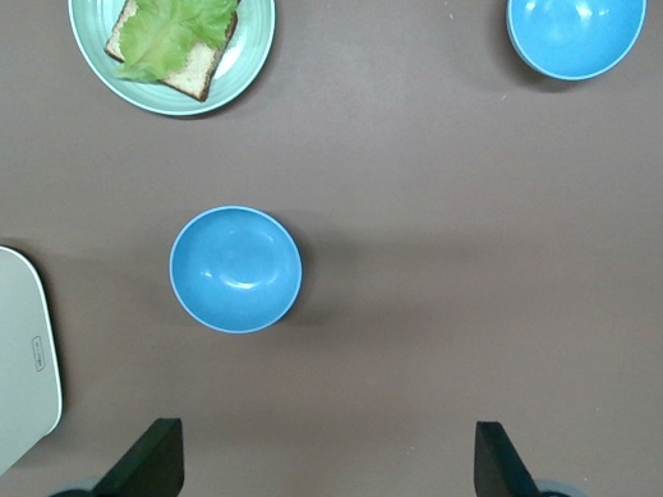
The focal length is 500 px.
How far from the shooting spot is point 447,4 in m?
0.502

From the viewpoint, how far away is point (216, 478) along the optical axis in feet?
2.049

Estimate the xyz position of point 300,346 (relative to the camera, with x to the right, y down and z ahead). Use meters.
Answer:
(-0.035, 0.115, 0.585)

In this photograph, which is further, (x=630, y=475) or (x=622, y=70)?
(x=630, y=475)

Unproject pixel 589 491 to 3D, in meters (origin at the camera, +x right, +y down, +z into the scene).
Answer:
(0.334, 0.315, 0.618)

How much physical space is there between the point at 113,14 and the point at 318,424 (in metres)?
0.503

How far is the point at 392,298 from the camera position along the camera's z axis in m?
0.570

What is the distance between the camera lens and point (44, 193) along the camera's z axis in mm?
555

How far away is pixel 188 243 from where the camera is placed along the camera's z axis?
0.518 meters

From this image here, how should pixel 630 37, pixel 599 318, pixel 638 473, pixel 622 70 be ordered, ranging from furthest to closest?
1. pixel 638 473
2. pixel 599 318
3. pixel 622 70
4. pixel 630 37

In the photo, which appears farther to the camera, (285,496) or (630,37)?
(285,496)

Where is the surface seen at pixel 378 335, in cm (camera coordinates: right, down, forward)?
(5.6, 10.2, 58.0)

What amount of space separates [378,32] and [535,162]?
0.221 m

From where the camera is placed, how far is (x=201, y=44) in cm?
49.7

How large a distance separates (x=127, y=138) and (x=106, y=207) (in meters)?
0.079

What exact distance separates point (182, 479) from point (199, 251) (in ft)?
1.305

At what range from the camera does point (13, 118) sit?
1.767 feet

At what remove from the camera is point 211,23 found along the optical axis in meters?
0.481

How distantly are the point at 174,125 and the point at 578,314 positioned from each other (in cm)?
50.6

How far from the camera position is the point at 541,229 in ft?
1.800

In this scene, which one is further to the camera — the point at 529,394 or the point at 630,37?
the point at 529,394

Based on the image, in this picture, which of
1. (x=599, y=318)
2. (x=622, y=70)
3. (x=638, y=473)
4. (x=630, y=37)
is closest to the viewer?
(x=630, y=37)

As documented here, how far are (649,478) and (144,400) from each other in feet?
2.113
